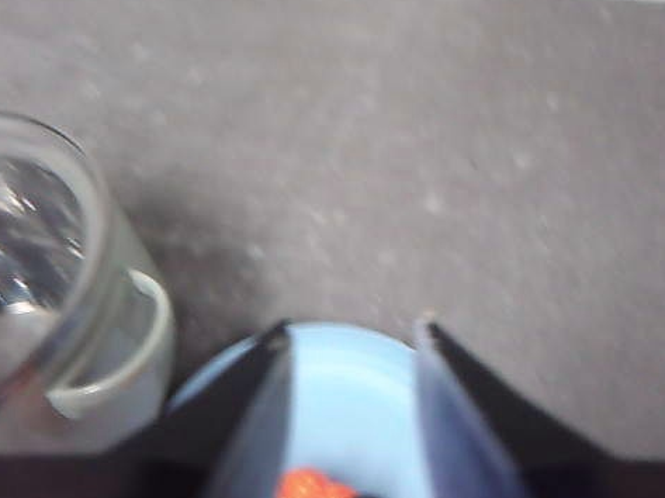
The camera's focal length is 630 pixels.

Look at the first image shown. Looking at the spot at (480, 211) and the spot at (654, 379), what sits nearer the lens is the spot at (654, 379).
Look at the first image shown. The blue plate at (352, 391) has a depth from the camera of 40.4 cm.
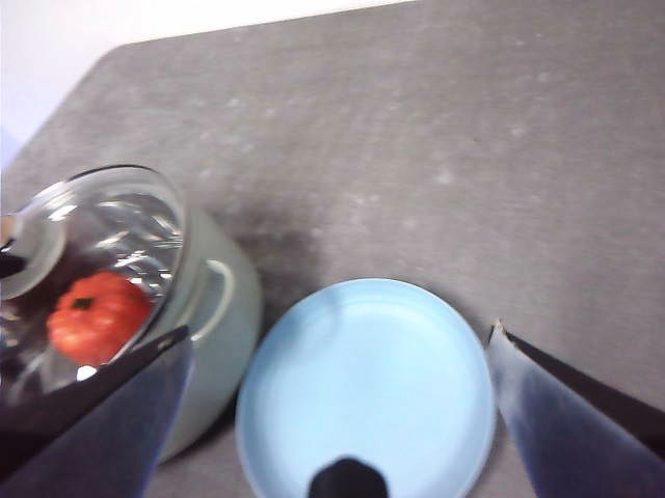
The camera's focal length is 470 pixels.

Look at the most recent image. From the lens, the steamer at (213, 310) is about 34.5 cm away.
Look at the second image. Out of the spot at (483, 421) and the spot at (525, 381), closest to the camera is the spot at (525, 381).
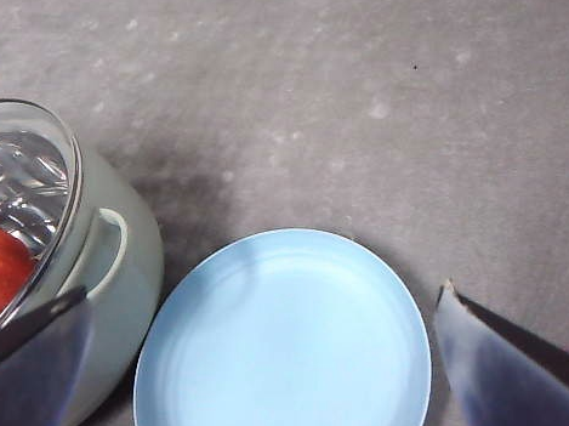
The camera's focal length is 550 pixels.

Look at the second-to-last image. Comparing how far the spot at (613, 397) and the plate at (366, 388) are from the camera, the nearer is the spot at (613, 397).
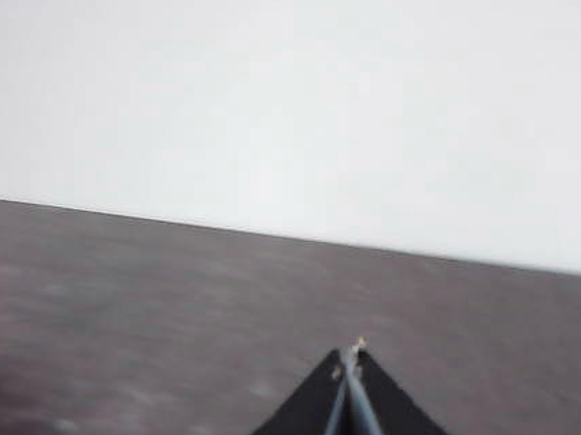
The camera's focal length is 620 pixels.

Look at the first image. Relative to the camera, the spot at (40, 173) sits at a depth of 38.2 cm.
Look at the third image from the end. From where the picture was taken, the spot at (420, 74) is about 58.7 cm away.
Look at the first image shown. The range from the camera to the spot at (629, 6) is 64.6 cm.
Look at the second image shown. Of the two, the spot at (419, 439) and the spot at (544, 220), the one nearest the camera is the spot at (419, 439).
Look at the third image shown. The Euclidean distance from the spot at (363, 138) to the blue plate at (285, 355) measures 19.4 cm.
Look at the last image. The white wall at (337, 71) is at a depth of 76.4 cm.
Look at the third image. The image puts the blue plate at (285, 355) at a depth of 38.6 cm.
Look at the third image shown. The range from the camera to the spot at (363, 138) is 46.9 cm.
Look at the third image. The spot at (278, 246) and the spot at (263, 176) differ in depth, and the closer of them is the spot at (278, 246).
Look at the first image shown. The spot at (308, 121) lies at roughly 57.7 cm from the camera.
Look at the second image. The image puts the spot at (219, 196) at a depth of 58.0 cm.
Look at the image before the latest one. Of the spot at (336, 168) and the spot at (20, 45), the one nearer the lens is the spot at (336, 168).
